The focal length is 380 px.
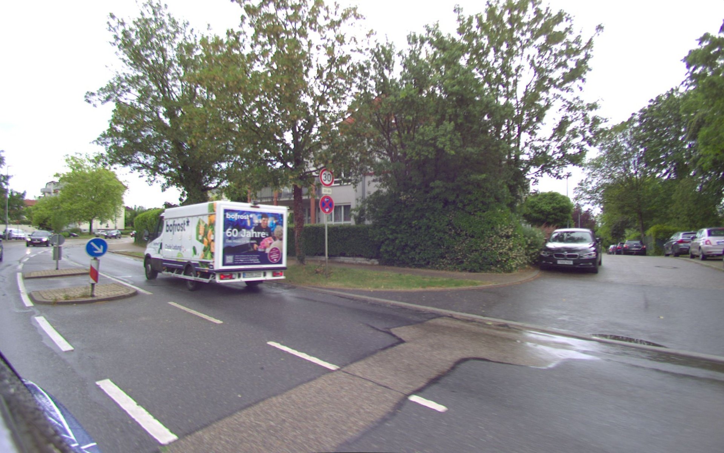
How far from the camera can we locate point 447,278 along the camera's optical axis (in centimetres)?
1302

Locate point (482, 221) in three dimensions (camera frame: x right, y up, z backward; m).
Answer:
(4.30, 0.13, -12.79)

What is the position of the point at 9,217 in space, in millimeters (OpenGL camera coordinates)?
(-45972, 972, -49817)

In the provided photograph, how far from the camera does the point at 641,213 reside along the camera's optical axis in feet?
126

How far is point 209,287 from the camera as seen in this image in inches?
352

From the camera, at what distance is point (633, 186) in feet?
127

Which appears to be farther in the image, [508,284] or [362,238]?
[362,238]

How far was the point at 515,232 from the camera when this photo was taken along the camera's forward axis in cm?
1277

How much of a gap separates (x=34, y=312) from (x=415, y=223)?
36.5ft

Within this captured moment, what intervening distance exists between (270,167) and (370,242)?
520cm

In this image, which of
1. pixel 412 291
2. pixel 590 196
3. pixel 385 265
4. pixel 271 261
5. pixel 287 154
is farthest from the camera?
pixel 590 196

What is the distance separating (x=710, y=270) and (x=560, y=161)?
23.2ft

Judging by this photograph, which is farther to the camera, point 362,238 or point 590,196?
point 590,196

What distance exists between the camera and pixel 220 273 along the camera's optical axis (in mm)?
8494

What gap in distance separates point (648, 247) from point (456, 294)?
121ft

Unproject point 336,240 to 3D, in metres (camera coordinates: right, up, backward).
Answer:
(-0.94, -0.69, -17.47)

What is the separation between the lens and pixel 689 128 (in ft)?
109

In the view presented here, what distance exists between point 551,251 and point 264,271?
965cm

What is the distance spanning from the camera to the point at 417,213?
45.5 feet

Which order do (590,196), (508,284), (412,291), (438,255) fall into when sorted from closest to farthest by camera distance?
1. (412,291)
2. (508,284)
3. (438,255)
4. (590,196)

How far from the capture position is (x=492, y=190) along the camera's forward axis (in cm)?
1257

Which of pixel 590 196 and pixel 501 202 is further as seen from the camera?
pixel 590 196

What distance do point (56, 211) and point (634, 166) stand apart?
98.0 metres
